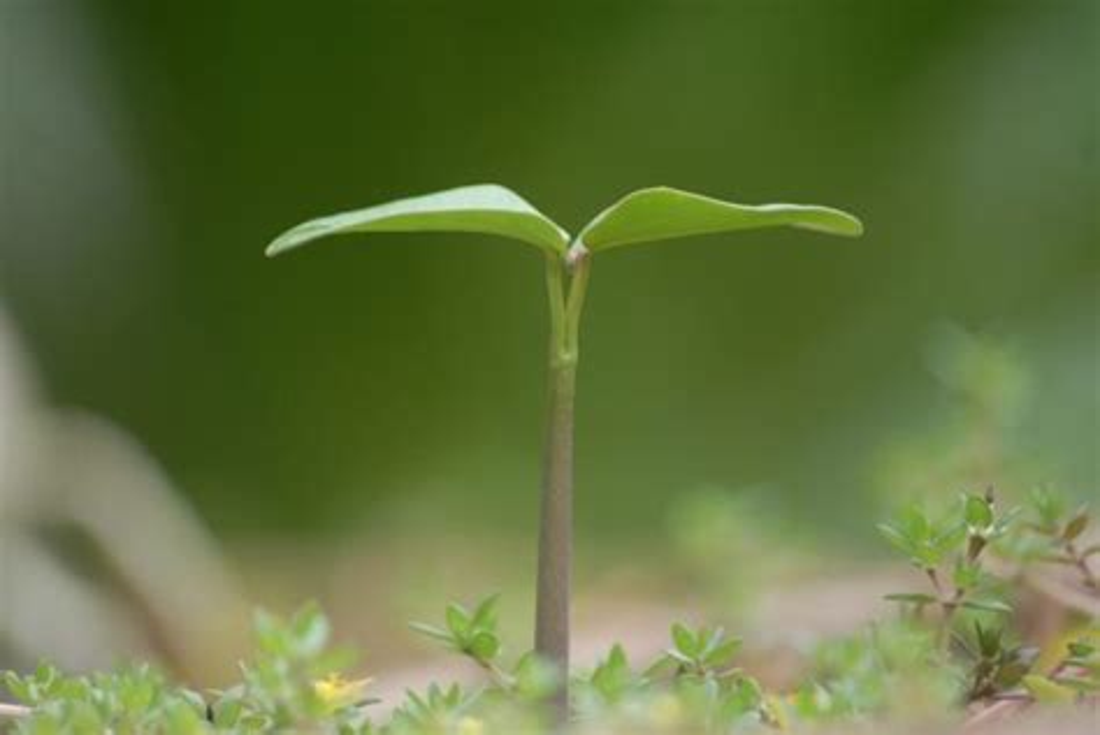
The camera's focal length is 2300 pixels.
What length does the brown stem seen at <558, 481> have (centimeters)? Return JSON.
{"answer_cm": 5.3}

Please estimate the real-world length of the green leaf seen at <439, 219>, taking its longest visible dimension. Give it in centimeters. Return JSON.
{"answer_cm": 3.1}

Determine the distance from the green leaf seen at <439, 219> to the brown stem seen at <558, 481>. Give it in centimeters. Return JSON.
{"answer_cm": 3.2}

